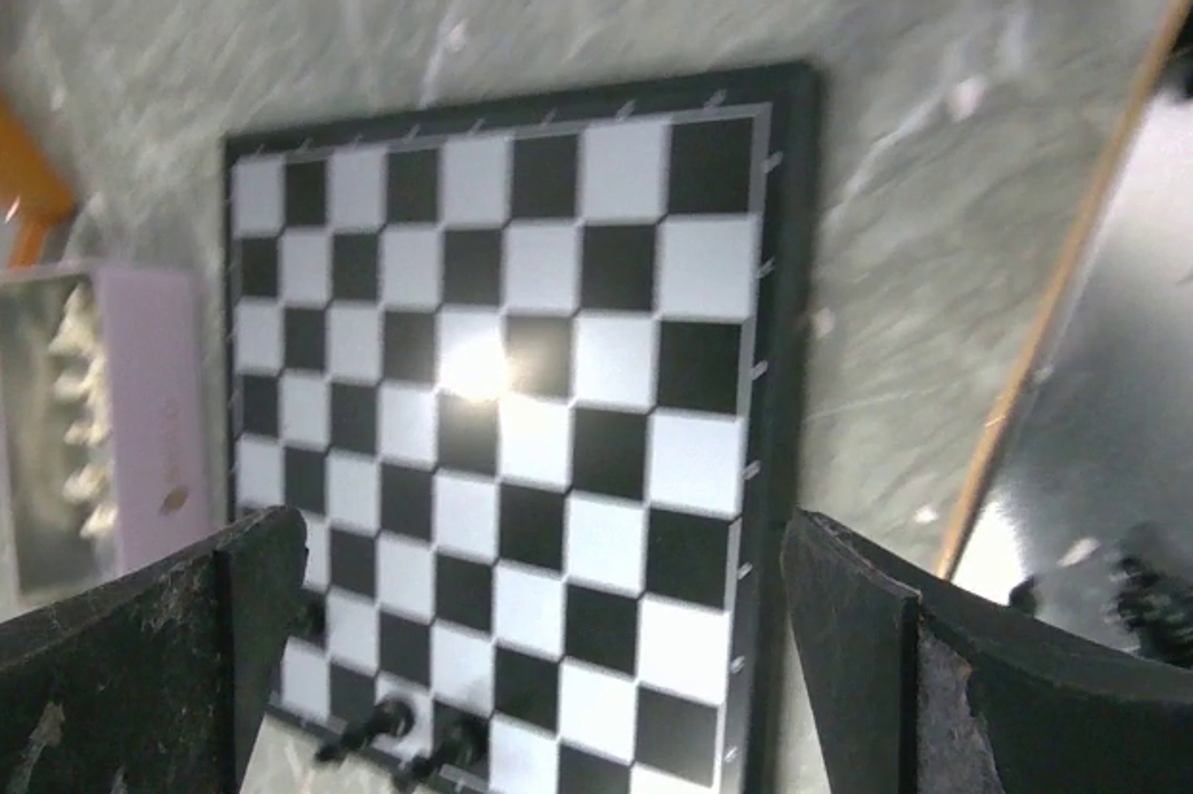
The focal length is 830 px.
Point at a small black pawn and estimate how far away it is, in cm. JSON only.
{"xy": [459, 750], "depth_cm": 33.4}
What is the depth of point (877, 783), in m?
0.10
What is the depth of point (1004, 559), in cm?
24.1
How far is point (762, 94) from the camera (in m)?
0.25
